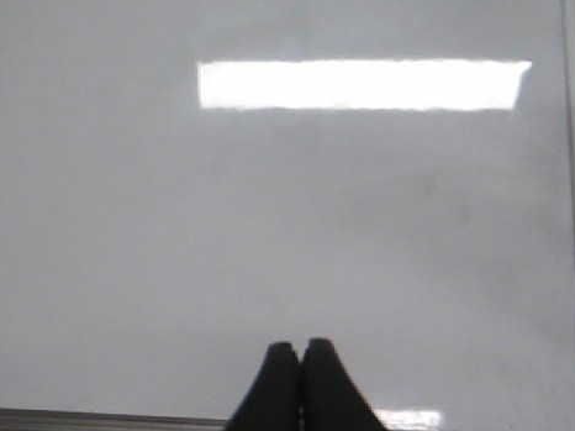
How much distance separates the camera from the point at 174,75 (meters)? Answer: Around 0.355 m.
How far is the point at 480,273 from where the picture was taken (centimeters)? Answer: Around 30.9 cm.
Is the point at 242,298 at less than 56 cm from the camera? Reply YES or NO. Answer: YES.
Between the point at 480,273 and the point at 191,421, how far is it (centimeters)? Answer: Around 16.3 cm.
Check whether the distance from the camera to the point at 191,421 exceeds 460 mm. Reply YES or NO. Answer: NO.
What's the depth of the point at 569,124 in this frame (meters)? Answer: Around 0.325 m.
